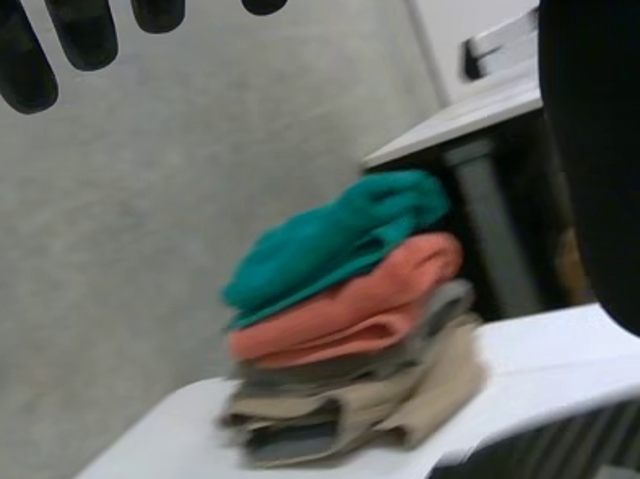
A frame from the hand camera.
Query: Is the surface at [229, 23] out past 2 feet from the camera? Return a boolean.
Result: True
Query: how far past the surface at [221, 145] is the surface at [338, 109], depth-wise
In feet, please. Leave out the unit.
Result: 1.8
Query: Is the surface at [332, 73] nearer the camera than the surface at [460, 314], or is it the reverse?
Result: surface at [460, 314]
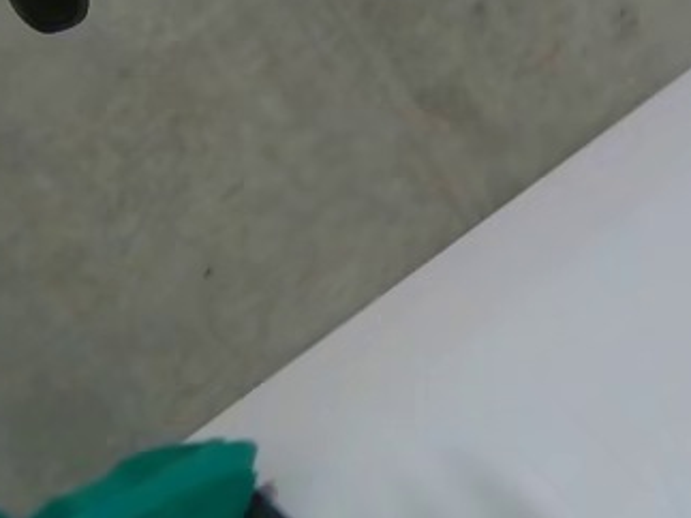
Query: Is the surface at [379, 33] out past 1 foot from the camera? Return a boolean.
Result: True
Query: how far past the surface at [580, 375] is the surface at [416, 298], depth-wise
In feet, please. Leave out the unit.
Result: 0.8
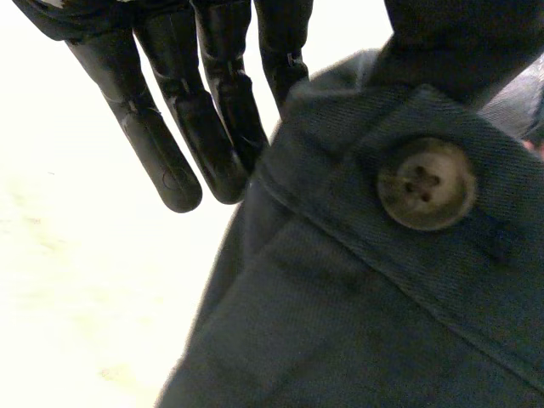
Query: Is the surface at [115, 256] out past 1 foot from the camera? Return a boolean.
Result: True
